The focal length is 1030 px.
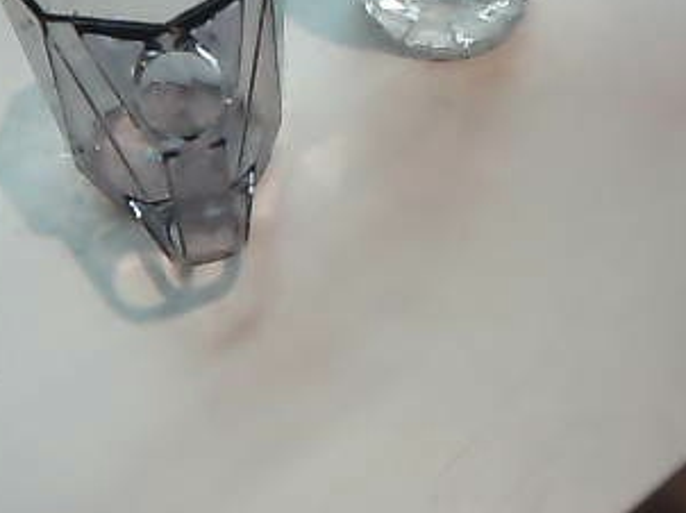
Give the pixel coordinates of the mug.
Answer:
(139, 23)

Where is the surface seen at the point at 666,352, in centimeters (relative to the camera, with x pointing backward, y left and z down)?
(-31.3, -9.3, 2.8)

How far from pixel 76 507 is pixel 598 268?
0.171 m

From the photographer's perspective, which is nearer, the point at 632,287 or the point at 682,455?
the point at 682,455

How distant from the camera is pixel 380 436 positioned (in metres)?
0.297

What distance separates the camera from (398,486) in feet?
0.951

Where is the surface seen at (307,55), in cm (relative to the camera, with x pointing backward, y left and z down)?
(-36.8, 1.3, -7.2)

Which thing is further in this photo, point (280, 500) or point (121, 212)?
point (121, 212)

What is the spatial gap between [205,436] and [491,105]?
0.494ft

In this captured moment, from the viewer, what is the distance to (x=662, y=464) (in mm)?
296

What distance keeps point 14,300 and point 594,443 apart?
176 millimetres

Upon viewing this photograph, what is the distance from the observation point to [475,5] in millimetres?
348

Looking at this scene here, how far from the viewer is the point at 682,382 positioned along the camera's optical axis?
30.8cm

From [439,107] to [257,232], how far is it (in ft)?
0.259

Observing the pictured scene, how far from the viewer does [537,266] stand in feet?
1.069

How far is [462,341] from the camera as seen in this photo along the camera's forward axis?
1.026ft

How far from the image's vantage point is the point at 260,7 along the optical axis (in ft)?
0.846

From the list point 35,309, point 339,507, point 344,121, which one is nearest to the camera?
point 339,507
